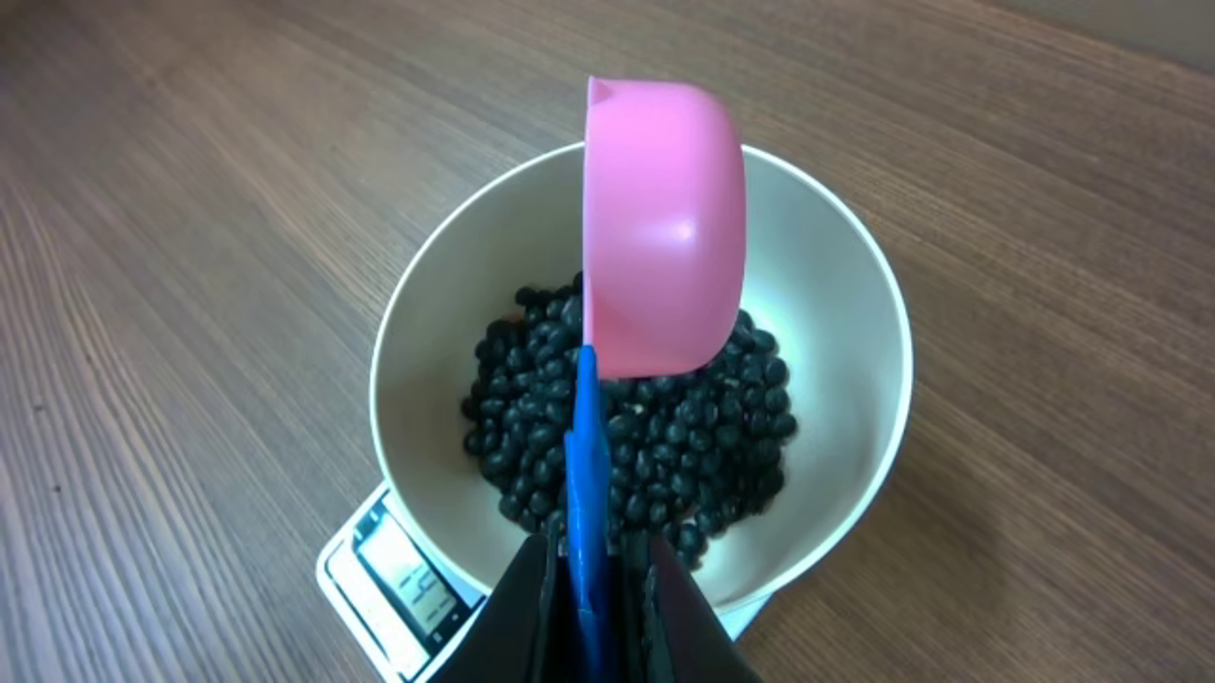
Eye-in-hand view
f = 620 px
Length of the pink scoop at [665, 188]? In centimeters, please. 6.9
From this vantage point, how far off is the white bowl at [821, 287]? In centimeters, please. 21.7
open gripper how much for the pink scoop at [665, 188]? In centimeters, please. 3.6
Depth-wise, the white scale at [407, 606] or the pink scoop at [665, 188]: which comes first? pink scoop
